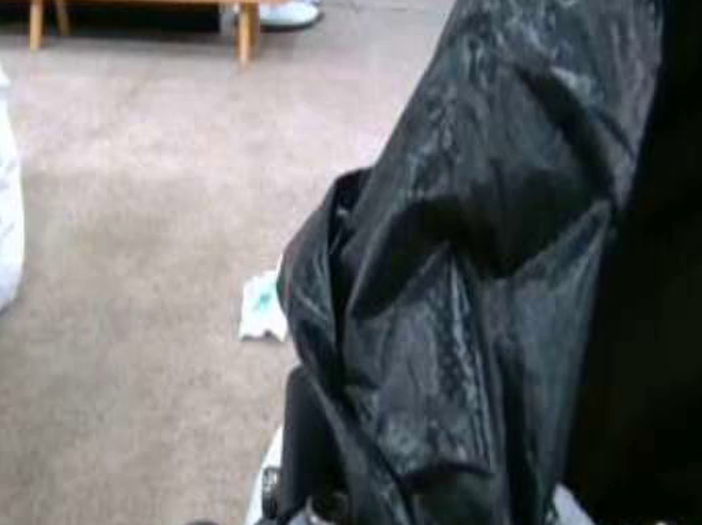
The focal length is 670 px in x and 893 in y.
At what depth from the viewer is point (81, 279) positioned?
44.59 inches

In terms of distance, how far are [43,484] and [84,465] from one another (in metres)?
0.05

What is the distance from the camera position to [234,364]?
3.190 ft

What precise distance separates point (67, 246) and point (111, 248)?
0.08 m

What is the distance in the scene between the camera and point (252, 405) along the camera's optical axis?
2.967 feet

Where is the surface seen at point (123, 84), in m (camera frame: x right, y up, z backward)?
(-0.666, 0.391, -1.977)

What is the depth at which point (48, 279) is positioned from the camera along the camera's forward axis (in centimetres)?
112.7

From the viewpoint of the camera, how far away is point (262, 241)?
4.173 ft

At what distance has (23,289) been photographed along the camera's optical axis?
110.0 centimetres

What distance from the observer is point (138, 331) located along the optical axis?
3.370 feet

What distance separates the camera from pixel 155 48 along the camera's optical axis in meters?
2.31

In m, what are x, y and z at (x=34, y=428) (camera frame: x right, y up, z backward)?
(-0.414, -0.163, -0.847)

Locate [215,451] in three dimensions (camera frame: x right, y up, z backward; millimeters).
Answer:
(-172, -181, -832)

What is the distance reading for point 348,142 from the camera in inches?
67.00

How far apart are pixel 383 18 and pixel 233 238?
1752 mm
